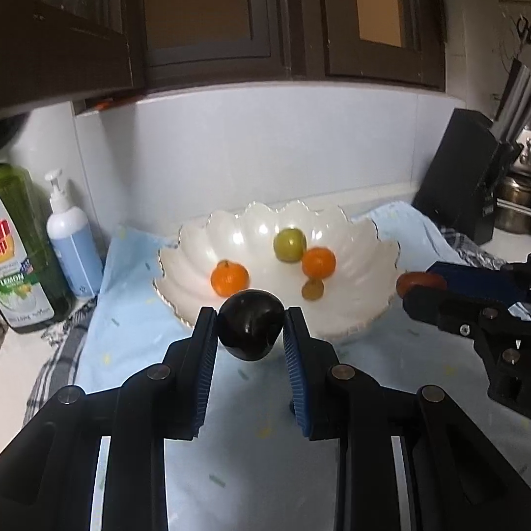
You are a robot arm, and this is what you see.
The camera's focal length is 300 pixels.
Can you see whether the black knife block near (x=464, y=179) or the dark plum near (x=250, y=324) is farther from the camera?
the black knife block
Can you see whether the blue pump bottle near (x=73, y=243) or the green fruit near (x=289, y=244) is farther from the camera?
the green fruit
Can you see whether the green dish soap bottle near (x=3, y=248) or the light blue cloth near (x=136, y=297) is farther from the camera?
the light blue cloth
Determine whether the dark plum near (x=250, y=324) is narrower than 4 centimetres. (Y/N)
Y
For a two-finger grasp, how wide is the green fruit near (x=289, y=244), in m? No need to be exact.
0.05 metres
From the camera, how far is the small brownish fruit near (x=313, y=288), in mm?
350 millimetres
